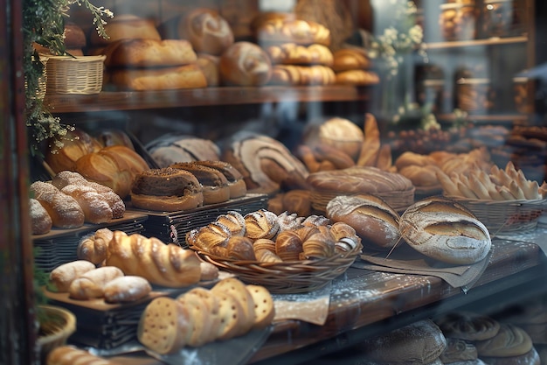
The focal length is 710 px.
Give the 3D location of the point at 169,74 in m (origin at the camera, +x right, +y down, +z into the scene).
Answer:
(-0.49, -0.50, 3.34)

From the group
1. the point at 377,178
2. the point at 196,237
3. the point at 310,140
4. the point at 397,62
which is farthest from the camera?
the point at 397,62

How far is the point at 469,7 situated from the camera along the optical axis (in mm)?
5012

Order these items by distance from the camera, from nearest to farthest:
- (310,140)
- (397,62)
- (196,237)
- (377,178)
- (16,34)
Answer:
1. (16,34)
2. (196,237)
3. (377,178)
4. (310,140)
5. (397,62)

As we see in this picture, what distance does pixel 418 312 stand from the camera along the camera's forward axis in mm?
2449

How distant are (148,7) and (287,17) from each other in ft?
3.33

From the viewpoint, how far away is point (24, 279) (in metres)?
1.62

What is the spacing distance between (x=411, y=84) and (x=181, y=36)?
2258 millimetres

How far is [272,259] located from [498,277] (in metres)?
1.05

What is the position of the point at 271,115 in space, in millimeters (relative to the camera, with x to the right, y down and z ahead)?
(-13, -414, 4383)

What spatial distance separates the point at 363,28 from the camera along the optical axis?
17.3 feet

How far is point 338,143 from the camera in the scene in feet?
13.6

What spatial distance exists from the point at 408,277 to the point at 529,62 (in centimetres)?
292

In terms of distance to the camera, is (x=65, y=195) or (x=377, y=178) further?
(x=377, y=178)

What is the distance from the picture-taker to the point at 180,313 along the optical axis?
1774mm

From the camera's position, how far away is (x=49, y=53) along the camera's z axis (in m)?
2.58

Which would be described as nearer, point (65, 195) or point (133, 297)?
point (133, 297)

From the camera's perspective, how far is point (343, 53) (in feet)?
15.4

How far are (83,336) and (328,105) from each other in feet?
10.6

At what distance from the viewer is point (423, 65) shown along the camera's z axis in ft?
17.6

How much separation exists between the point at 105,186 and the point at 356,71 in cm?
257

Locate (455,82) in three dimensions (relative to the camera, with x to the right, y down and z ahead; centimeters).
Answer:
(136, -74, 532)

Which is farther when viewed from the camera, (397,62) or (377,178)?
(397,62)
